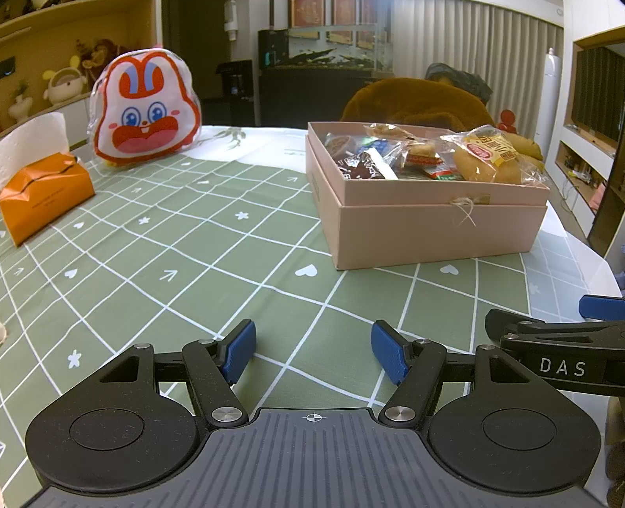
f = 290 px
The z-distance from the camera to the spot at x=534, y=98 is two hundred ninety-three centimetres.
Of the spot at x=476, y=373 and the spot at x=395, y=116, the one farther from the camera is the spot at x=395, y=116.
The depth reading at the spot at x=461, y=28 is two hundred ninety centimetres.
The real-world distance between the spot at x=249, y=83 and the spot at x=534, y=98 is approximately three hundred ninety-seven centimetres.
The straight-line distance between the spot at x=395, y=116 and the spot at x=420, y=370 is seventy-six centimetres.
